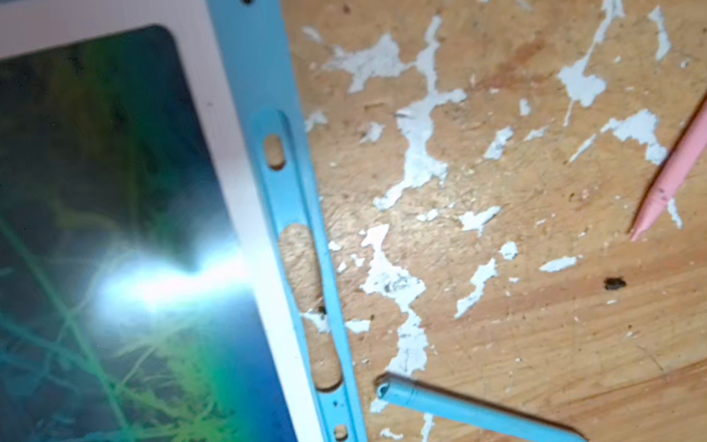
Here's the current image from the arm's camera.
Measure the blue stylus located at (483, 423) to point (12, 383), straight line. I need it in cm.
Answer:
16.4 centimeters
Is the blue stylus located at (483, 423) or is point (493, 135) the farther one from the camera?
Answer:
the blue stylus located at (483, 423)
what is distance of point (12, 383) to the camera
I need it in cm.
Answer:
12.7 centimeters
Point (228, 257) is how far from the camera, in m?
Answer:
0.134 meters
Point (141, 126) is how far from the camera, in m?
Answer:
0.117 meters
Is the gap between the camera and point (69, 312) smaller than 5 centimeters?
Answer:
no
